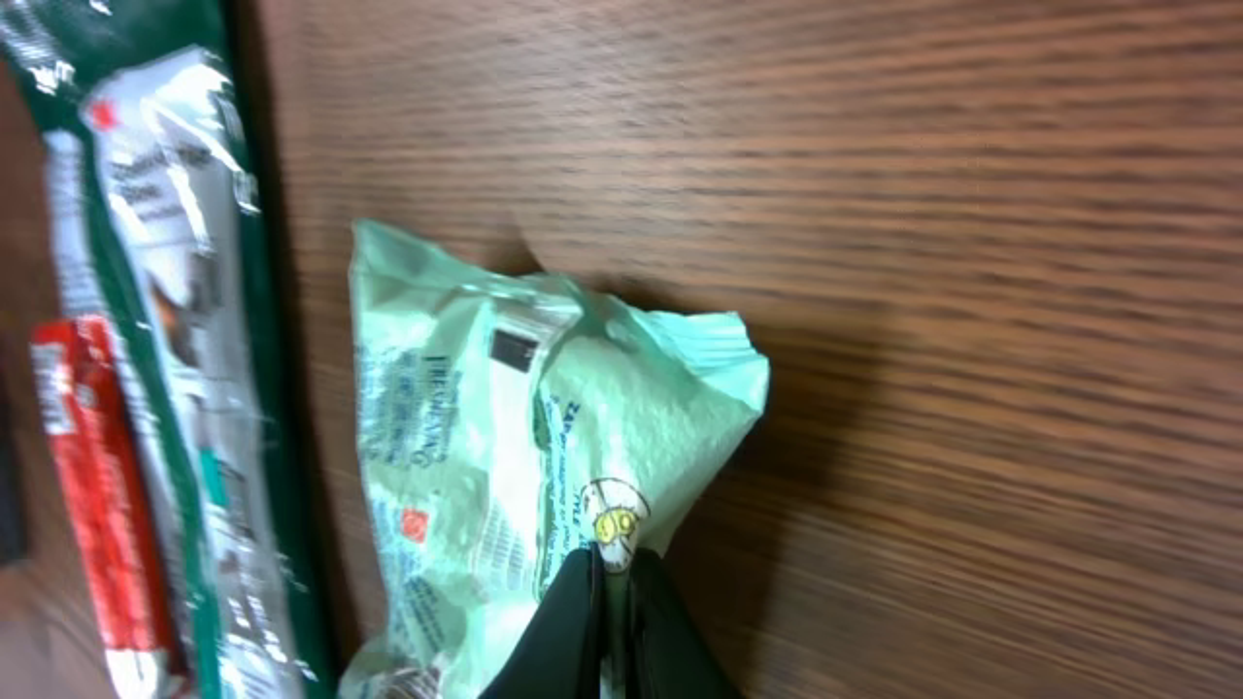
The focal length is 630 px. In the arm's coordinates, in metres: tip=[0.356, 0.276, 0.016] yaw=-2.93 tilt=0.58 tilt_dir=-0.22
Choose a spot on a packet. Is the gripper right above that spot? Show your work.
Packet: at (564, 406)
Where the gripper would land: (690, 510)
Error right in the image ≈ -0.008 m
Error up in the image ≈ 0.026 m
Image right, in the arm's axes = (cos(yaw), sin(yaw)) = (cos(-2.93), sin(-2.93)) = (-0.978, -0.210)
Image up, in the arm's axes = (-sin(yaw), cos(yaw)) = (0.210, -0.978)
Move = error right × image right + error up × image up = -0.008 × (-0.978, -0.210) + 0.026 × (0.210, -0.978) = (0.013, -0.024) m
New position = tip + move = (0.356, 0.276) + (0.013, -0.024) = (0.369, 0.252) m
Length of the move = √(0.013² + (-0.024)²) = 0.027 m
Lined up (within 0.02 m)? 0.027 ≥ 0.02, so no
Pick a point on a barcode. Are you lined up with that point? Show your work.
Barcode: at (45, 352)
Where the gripper would land: (690, 510)
Error right in the image ≈ -0.242 m
Error up in the image ≈ 0.008 m
Image right, in the arm's axes = (cos(yaw), sin(yaw)) = (cos(-2.93), sin(-2.93)) = (-0.978, -0.210)
Image up, in the arm's axes = (-sin(yaw), cos(yaw)) = (0.210, -0.978)
Move = error right × image right + error up × image up = -0.242 × (-0.978, -0.210) + 0.008 × (0.210, -0.978) = (0.238, 0.043) m
New position = tip + move = (0.356, 0.276) + (0.238, 0.043) = (0.594, 0.319) m
Length of the move = √(0.238² + 0.043²) = 0.242 m
Lined up (within 0.02 m)? 0.242 ≥ 0.02, so no
